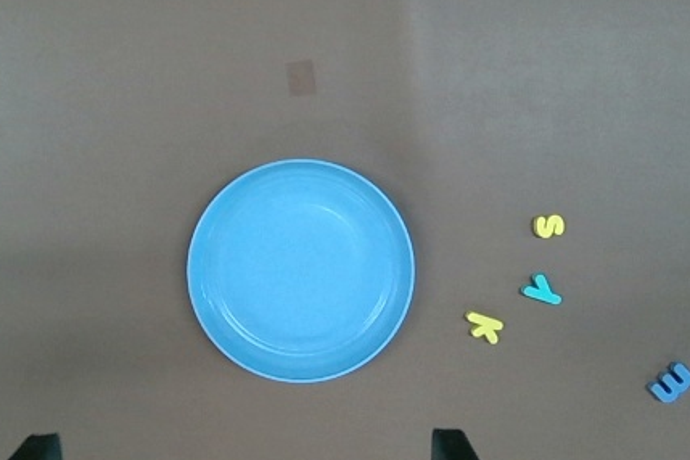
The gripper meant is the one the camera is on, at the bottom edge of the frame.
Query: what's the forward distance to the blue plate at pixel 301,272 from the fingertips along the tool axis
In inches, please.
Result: 15.5 inches
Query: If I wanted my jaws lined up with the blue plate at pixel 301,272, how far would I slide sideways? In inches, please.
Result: right 0.8 inches
